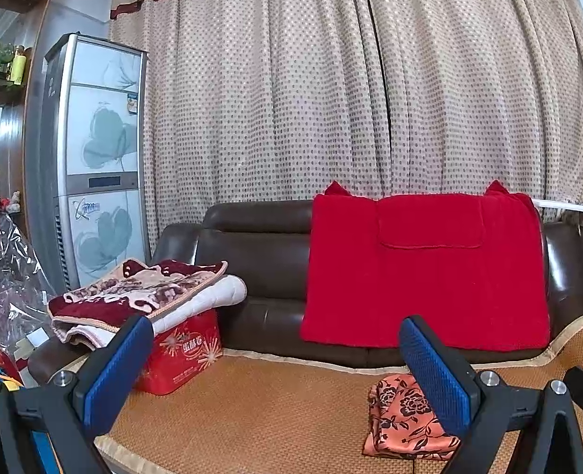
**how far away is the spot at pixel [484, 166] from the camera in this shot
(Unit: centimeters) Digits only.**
105.5

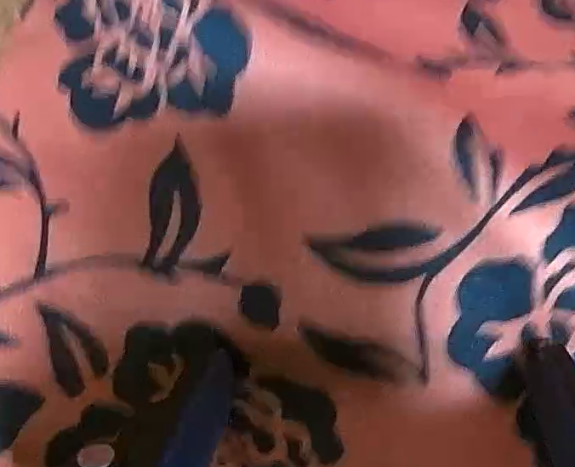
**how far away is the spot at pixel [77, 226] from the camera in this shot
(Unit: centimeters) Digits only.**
12.1

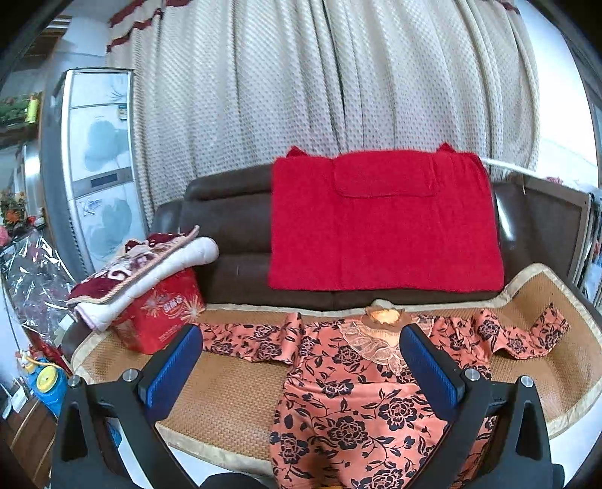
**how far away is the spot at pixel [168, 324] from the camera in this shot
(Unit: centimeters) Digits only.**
60.7

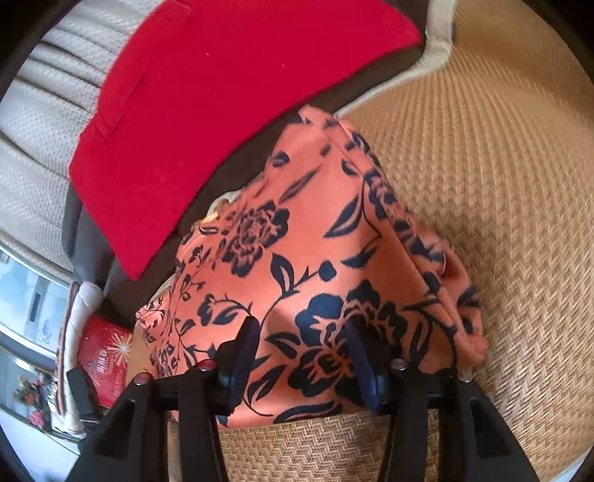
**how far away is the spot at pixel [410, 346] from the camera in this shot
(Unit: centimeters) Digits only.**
9.1

